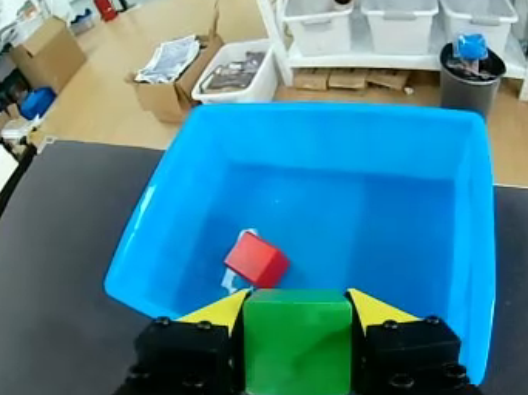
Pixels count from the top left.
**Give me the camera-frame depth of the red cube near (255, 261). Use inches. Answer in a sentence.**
The red cube near (255, 261) has a depth from the camera of 8.2 in.

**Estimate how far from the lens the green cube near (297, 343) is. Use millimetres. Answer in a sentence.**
The distance between the lens and the green cube near (297, 343) is 90 mm.

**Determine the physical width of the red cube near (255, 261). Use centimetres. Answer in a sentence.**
The red cube near (255, 261) is approximately 4.1 cm in width.

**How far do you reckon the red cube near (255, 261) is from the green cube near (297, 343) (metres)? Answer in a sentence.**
Between the red cube near (255, 261) and the green cube near (297, 343), the distance is 0.123 m.

